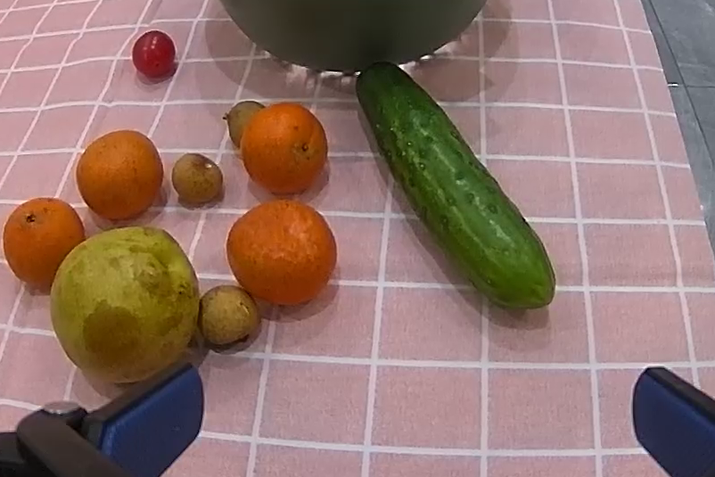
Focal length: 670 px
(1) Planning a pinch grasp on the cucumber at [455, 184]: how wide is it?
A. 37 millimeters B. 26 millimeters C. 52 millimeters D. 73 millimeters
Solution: A
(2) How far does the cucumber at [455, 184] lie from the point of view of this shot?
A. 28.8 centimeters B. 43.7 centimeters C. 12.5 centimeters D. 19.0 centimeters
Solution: A
